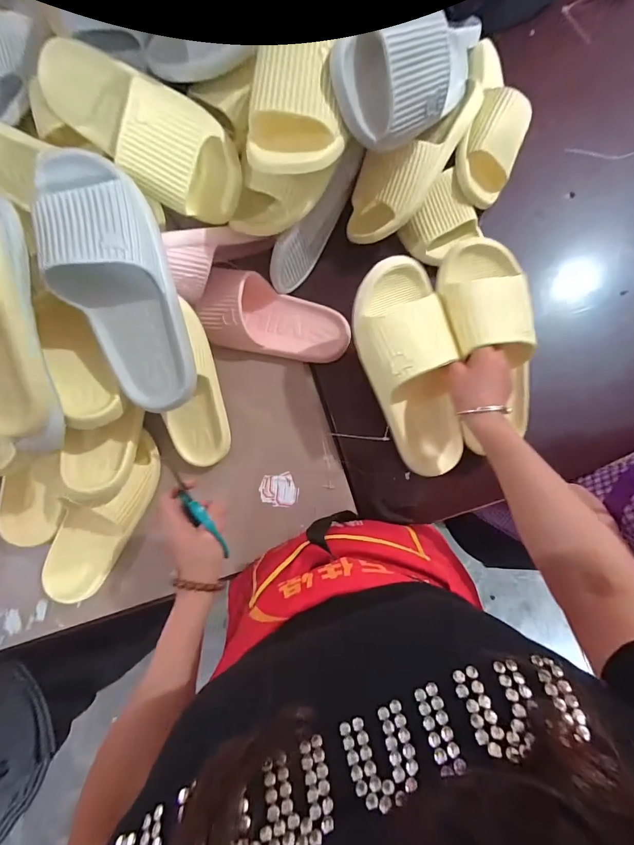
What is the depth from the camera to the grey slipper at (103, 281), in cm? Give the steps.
Opposite edges: (73, 149), (145, 411)
Actual span across the line of sight ≈ 29.0 cm
Apparent span = √((145 − 73)² + (411 − 149)²) = 272 px
Focal length ≈ 380 px
Depth = focal length × actual span ÷ apparent span = 380 × 29.0 ÷ 272 = 40.5 cm
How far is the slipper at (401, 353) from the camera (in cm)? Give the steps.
Opposite edges: (375, 264), (449, 471)
Actual span across the line of sight ≈ 26.6 cm
Apparent span = √((449 − 375)² + (471 − 264)²) = 220 px
Depth = focal length × actual span ÷ apparent span = 380 × 26.6 ÷ 220 = 45.9 cm
